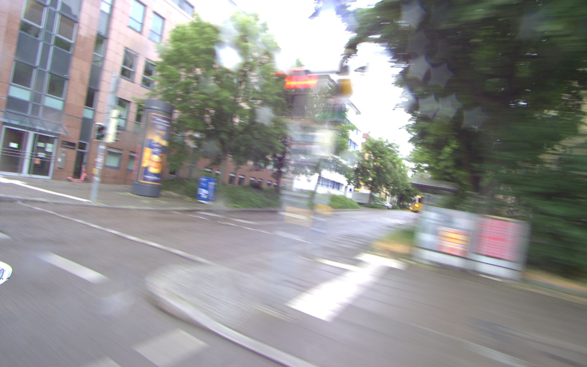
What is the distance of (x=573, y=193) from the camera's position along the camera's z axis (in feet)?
21.4

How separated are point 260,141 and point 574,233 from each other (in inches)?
651

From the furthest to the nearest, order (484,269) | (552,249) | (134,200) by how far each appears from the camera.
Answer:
1. (134,200)
2. (484,269)
3. (552,249)

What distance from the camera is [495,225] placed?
7.19 metres

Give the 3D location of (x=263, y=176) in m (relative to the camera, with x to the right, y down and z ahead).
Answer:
(-3.86, -1.84, 36.71)

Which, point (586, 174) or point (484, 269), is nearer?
point (586, 174)

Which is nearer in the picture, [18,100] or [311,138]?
[311,138]

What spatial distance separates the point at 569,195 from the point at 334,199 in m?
26.0

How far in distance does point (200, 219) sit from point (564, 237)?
10138 millimetres

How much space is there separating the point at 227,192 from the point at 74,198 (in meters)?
7.04

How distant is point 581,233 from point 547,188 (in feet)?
3.60

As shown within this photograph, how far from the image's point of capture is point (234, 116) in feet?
60.2

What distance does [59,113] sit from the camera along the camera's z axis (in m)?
17.7

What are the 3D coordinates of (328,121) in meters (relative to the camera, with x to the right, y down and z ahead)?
(0.39, -0.78, 3.50)

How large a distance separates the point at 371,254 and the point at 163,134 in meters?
12.5

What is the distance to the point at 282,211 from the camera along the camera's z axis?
19.7 meters

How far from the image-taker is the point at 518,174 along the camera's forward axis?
722 cm

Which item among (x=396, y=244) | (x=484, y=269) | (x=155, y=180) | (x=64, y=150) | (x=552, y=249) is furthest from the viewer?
(x=64, y=150)

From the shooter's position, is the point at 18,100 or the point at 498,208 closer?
the point at 498,208

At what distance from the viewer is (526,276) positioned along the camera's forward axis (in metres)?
6.83

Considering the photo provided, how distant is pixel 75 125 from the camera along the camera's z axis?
18.5m

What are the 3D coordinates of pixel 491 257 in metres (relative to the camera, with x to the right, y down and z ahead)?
(4.69, 1.52, 7.19)

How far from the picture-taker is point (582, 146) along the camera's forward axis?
6984mm
